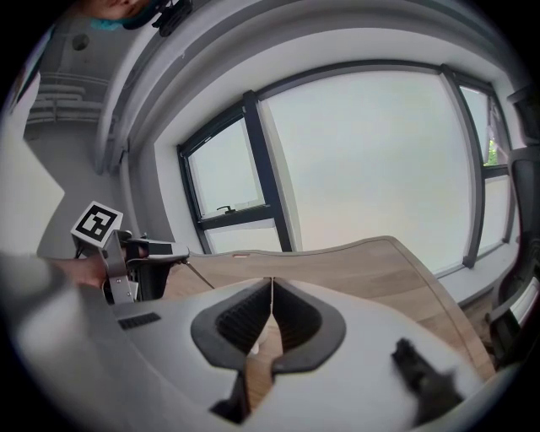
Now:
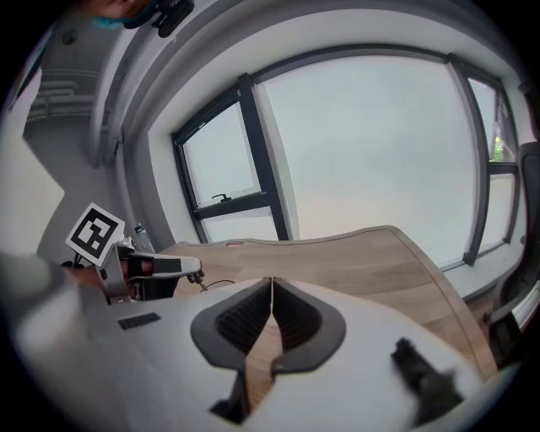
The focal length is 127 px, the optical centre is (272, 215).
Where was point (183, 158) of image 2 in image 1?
[188, 169]
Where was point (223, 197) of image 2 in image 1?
[227, 208]
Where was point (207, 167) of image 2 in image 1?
[212, 179]
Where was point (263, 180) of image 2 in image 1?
[267, 193]
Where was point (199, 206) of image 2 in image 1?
[203, 217]
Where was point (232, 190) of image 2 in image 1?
[236, 202]
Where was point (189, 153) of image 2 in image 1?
[194, 166]
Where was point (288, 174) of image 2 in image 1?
[290, 187]
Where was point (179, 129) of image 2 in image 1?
[185, 141]
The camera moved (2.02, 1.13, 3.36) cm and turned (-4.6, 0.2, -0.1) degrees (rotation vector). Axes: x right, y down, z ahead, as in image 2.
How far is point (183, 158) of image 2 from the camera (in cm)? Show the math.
Match in image 1: (188, 169)
Lens distortion: too large to triangulate
Depth ~ 105.8 cm
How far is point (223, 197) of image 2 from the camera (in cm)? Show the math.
Match in image 1: (227, 208)
Lens distortion: small
With the camera's turn undone = (227, 208) rotated by (4.6, -0.2, 0.1) degrees = (226, 198)
Disparity in x = 226 - 223 = 3 px, too small to triangulate
Depth ~ 104.0 cm
